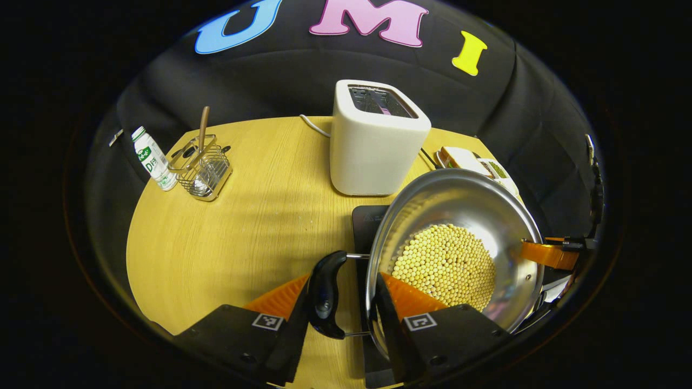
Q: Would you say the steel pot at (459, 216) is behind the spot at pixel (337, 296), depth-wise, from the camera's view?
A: yes
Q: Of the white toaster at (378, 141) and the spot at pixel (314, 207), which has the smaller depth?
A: the white toaster at (378, 141)
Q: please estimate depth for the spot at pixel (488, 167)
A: 0.379 metres
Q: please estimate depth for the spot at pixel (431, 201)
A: 0.186 metres
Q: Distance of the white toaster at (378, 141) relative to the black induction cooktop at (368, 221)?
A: 0.111 metres
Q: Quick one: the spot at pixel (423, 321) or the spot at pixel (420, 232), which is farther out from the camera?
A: the spot at pixel (420, 232)
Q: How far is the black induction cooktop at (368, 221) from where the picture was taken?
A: 0.215 metres
